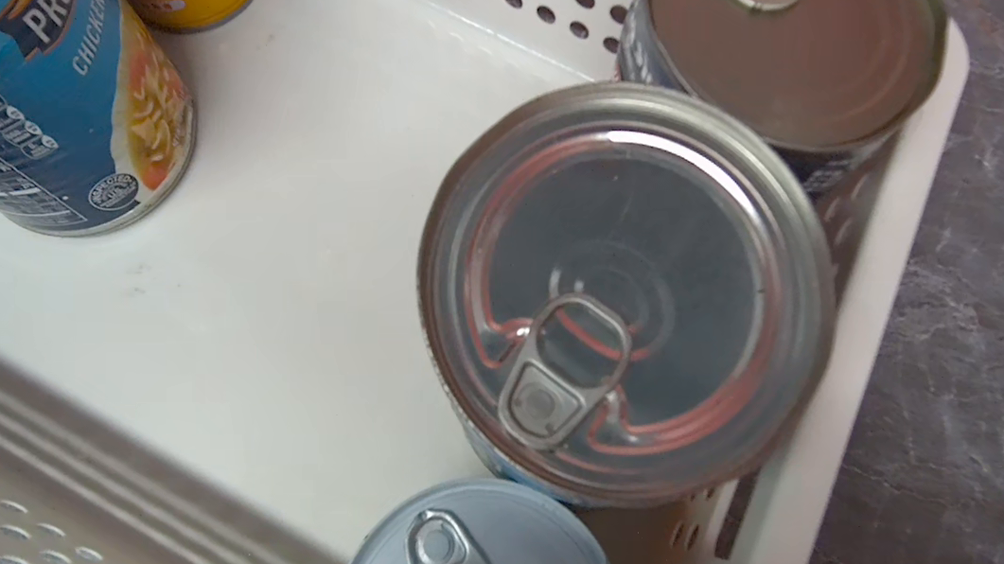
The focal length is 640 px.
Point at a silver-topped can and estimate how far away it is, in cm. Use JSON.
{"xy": [626, 262], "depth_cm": 13.7}
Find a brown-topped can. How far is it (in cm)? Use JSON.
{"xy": [784, 18], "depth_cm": 15.5}
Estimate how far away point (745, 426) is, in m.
0.126
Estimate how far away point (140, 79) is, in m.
0.220
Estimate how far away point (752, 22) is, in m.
0.154
